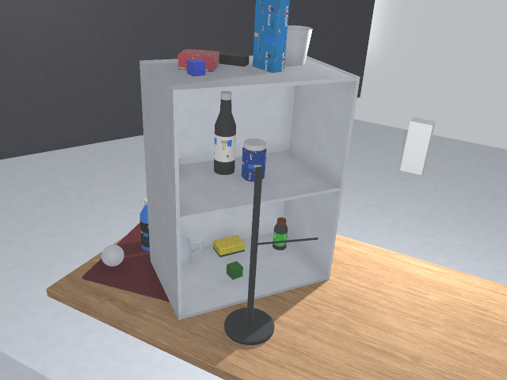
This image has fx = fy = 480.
[request] Compared with pixel <74, 2>, is the bottle near <280, 233> farther from the camera?
[reply] no
[request] Tell me the distance from the viewpoint to the cup near <297, 44>.
[reply] It's about 1.25 meters away.
[request] Of the two, the box near <234, 58> and the sponge near <228, 245>, which one is farther back?
[reply] The farther one is the sponge.
[request] Judging from the image, how far is the box near <234, 58> from the sponge near <228, 245>?
[reply] About 0.60 meters apart.
[request] Work out how far pixel <74, 159> is from the camera's viewpoint.
[reply] Looks like 4.39 meters.
[request] Order pixel <270, 223> and pixel <188, 143> by distance to the camera: which is closest?
[reply] Pixel <188, 143> is closer to the camera.
[request] Say how far the bottle near <280, 233> is from the cup near <297, 44>.
[reply] About 0.61 meters, straight-line.
[request] From the camera, how far is pixel <287, 252>?
[reply] The camera is 1.58 meters from pixel <287, 252>.
